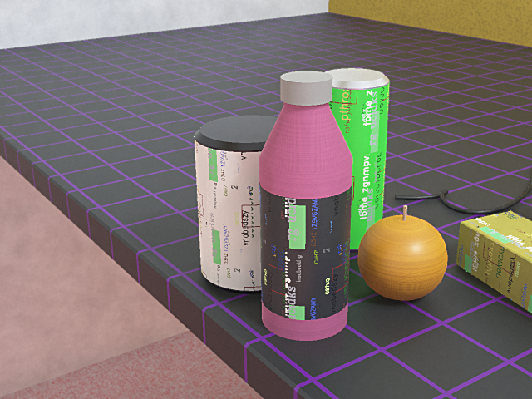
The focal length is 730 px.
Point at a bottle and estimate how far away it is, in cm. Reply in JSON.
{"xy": [305, 214], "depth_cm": 42.0}
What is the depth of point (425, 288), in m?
0.475
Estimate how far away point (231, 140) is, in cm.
47.0
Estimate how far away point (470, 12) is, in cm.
144.6
